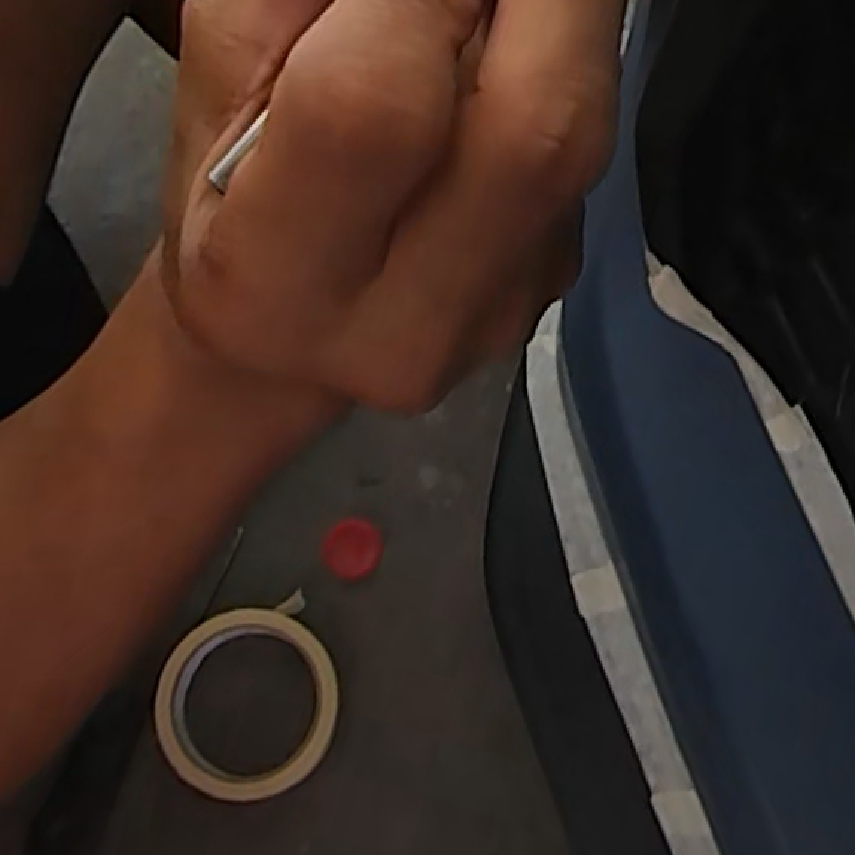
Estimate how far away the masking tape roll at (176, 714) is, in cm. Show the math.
Opposite edges: (249, 606), (248, 804)
Actual size ≈ 10.9 cm
Size in pixels = √((249 - 248)² + (804 - 606)²) = 198 px
Focal length ≈ 970 px
Depth = focal length × actual size / size in pixels = 970 × 10.9 / 198 = 53.4 cm
